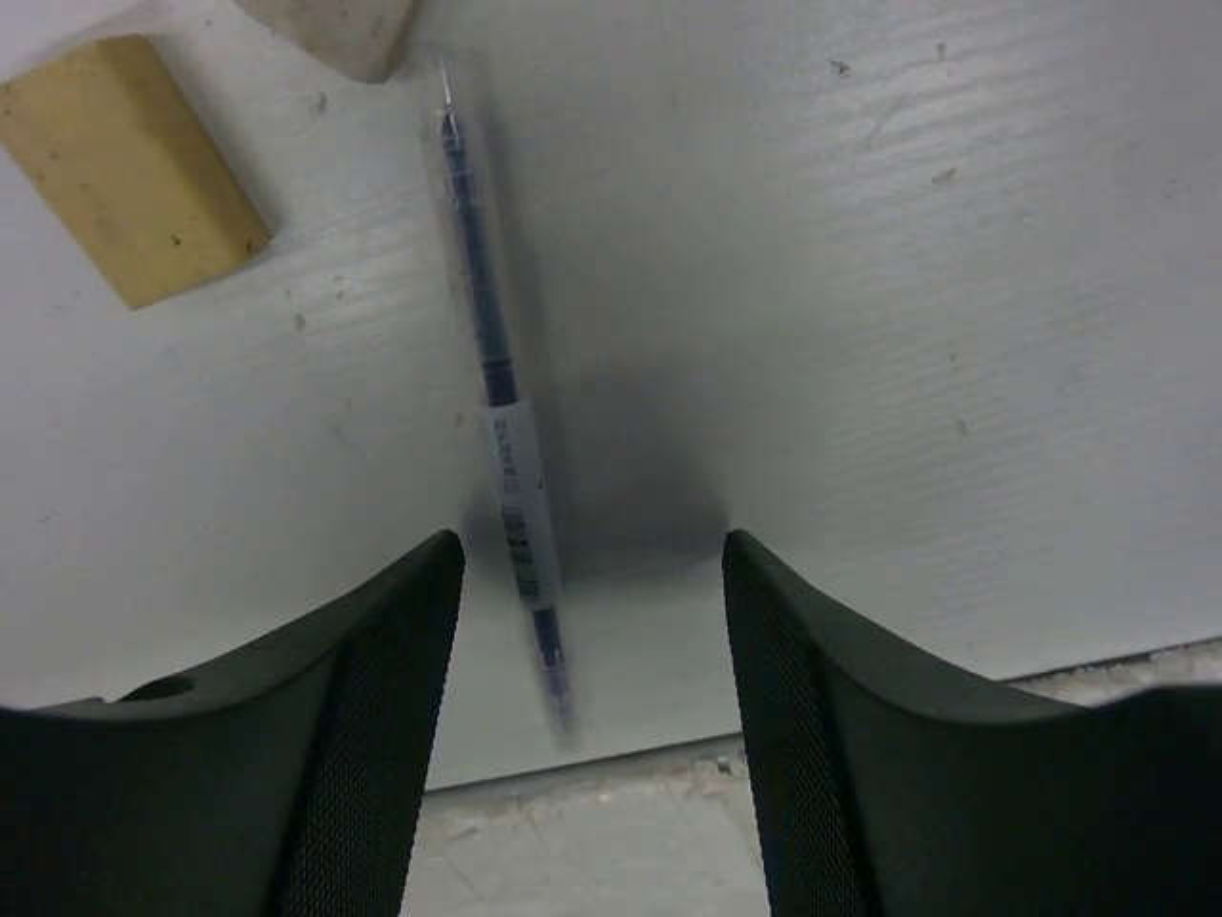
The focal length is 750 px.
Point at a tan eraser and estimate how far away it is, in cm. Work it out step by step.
Location: (130, 169)
Endpoints: (58, 215), (202, 124)
Size in pixels = √((202 - 58)² + (215 - 124)²) = 170 px
True size ≈ 2.4 cm
Distance from the camera = focal length × true size / size in pixels = 750 × 2.4 / 170 = 10.6 cm
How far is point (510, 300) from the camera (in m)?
0.125
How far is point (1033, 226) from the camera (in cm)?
11.8
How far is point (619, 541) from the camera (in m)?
0.154
